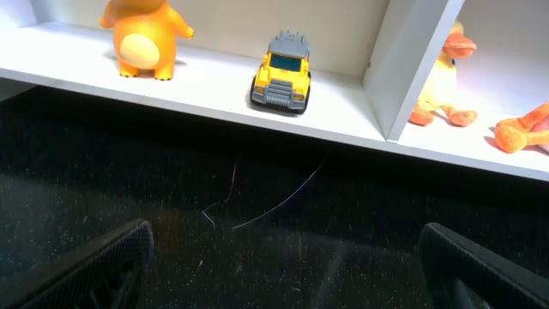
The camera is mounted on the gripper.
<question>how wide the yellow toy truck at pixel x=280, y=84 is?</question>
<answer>5.2 cm</answer>
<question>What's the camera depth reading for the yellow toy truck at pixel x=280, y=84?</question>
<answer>28.3 cm</answer>
